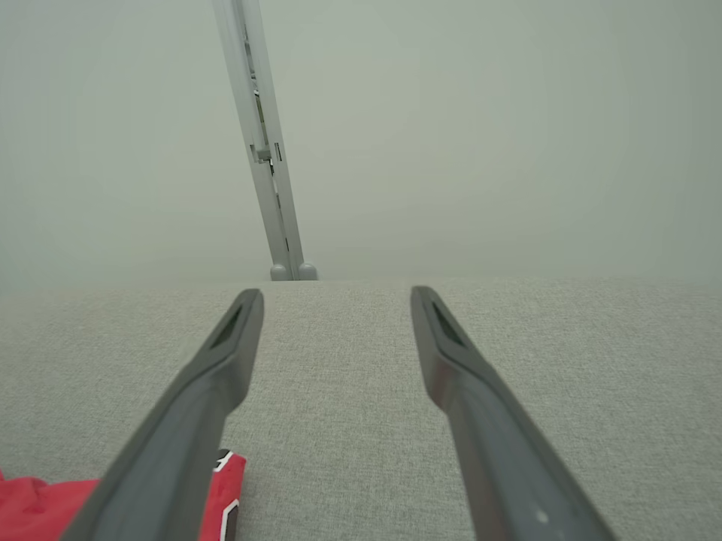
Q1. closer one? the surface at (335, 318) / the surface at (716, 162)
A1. The closer one is the surface at (335, 318).

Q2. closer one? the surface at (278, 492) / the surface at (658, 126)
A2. The closer one is the surface at (278, 492).

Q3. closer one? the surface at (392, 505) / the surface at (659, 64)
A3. The closer one is the surface at (392, 505).

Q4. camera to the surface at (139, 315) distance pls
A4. Its depth is about 430 millimeters.

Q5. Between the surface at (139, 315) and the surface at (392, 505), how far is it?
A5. Somewhere around 370 millimeters.

